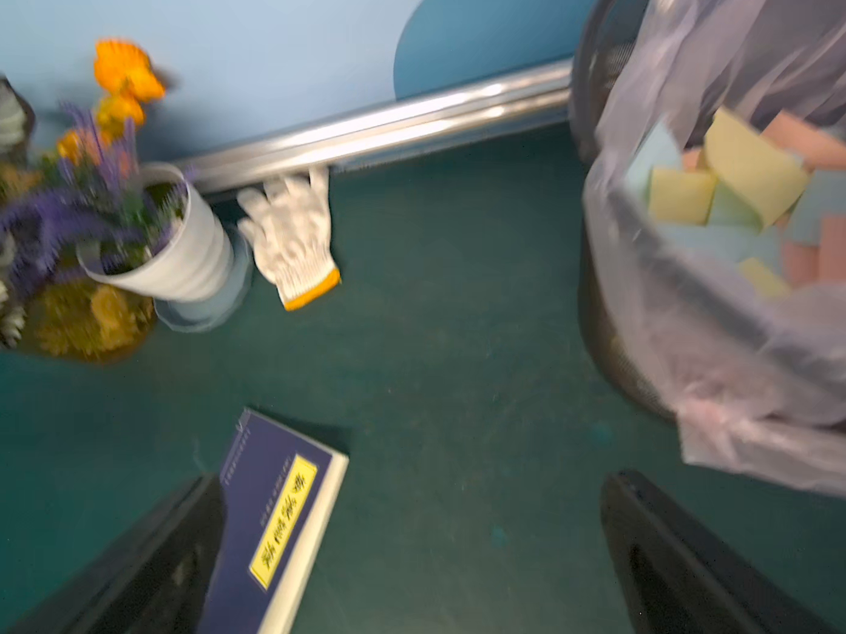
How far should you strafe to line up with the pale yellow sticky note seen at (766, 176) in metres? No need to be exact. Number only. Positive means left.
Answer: -0.22
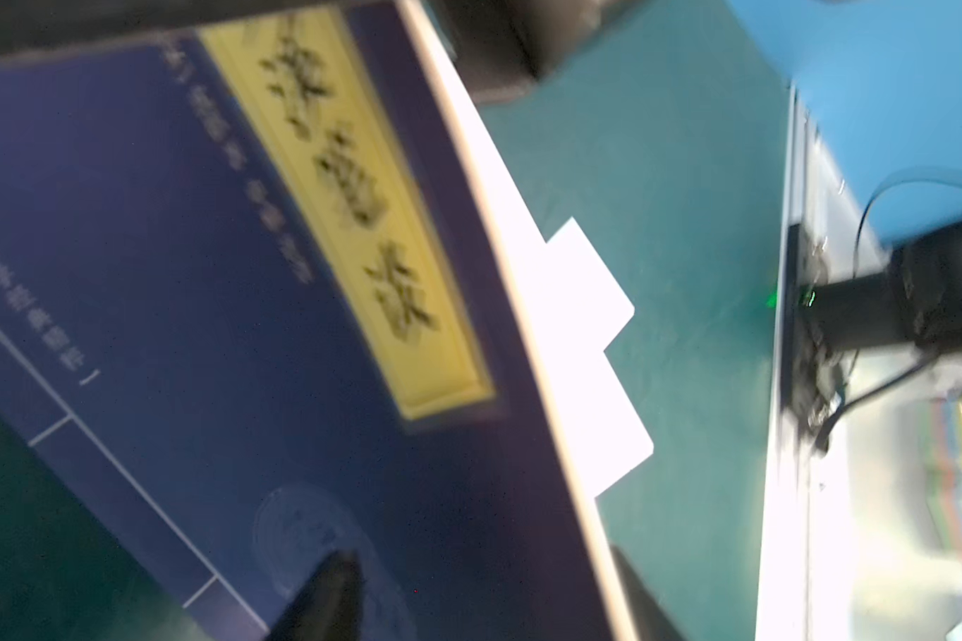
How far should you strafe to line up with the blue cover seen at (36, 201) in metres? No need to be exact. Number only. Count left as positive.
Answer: 0.09
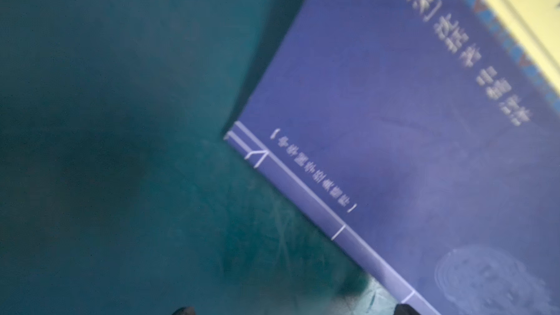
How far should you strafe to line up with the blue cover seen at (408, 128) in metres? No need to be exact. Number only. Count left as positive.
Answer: -0.05
